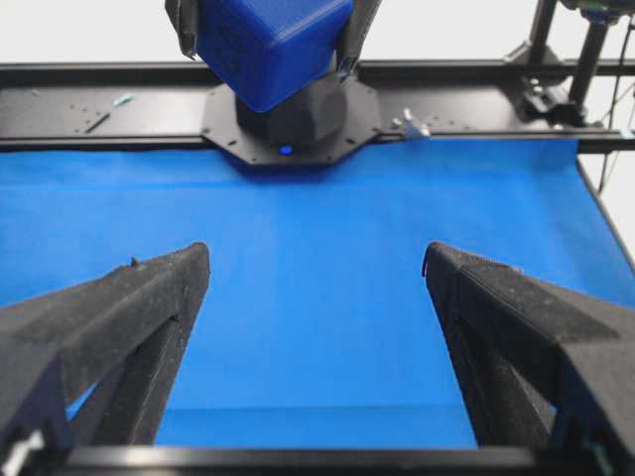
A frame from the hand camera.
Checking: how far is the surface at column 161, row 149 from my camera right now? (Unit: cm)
67.0cm

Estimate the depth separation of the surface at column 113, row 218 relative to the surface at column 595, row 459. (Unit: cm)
52.1cm

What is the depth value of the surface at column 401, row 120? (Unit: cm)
72.8cm

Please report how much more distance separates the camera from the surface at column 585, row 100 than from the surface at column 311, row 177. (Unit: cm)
12.5cm

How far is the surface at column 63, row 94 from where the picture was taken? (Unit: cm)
76.5cm

